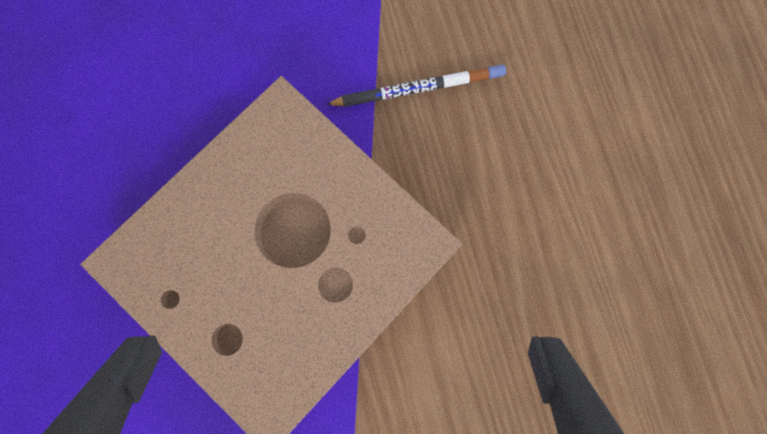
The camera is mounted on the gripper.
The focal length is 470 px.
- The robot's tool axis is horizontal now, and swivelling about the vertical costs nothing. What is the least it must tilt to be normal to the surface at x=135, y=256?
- 90°
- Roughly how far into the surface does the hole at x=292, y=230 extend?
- 2 cm
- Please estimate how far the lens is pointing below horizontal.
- 81°
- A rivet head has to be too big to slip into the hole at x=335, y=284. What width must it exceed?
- 2 cm
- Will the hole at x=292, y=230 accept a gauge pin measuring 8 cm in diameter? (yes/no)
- no
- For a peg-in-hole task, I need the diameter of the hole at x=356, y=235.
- 1 cm
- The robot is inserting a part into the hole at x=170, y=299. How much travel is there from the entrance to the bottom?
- 1 cm
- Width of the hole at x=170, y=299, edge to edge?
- 1 cm
